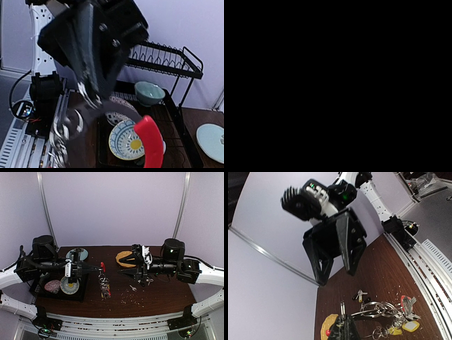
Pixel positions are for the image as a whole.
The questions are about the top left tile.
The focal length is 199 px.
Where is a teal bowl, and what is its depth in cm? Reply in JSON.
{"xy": [148, 93], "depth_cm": 75.7}
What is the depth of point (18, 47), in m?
0.667
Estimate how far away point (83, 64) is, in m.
0.141
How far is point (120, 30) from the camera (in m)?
0.187
